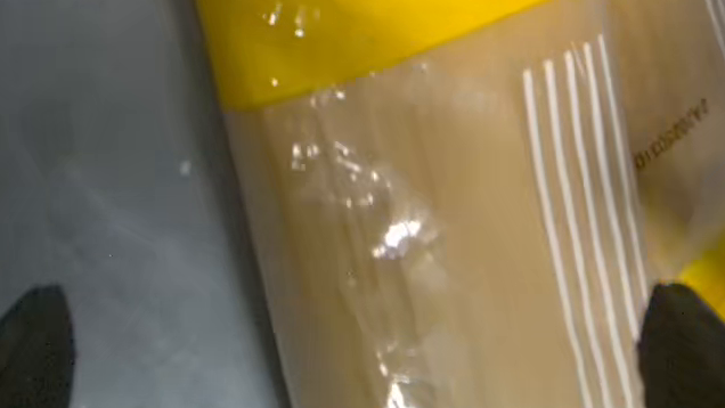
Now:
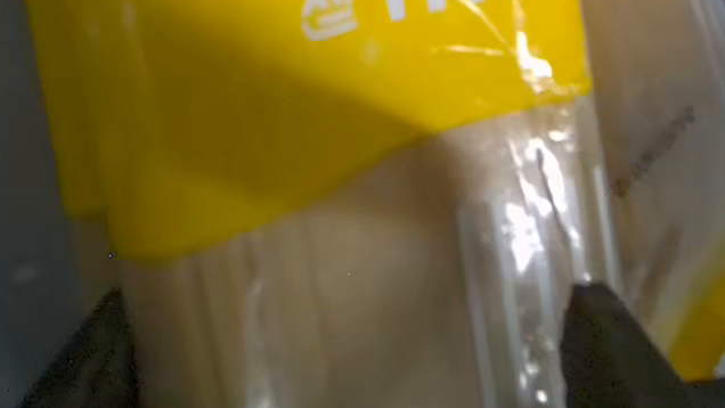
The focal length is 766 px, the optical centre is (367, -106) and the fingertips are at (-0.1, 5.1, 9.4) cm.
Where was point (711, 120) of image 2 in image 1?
[723, 111]
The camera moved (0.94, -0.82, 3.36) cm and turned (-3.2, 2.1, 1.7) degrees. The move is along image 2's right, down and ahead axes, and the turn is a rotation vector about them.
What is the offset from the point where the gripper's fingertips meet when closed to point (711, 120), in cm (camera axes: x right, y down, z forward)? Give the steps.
Match in image 1: (723, 111)
Lens distortion: small
With the camera's turn undone = (723, 111) rotated by (3.2, -2.1, -1.7) degrees = (690, 53)
Parallax in y = 53 - 120 = -67 px
Pixels from centre = 53 - (-106) = 159 px
Depth = (focal length * move down - pixels from centre * move ahead) / parallax = (766 * (-0.82) - 159 * 3.36) / (-67) = (-628.12 - 534.24) / (-67) = -1162.36 / (-67) = 17.3 cm
Right of the camera: about 7.8 cm
Down from the camera: about 4.8 cm
From the fingertips = (right, down, depth) - fingertips = (7.8, 4.8, 17.3) - (-0.1, 5.1, 9.4) = (7.9, -0.3, 7.9) cm
Is that point where the fingertips would close? no
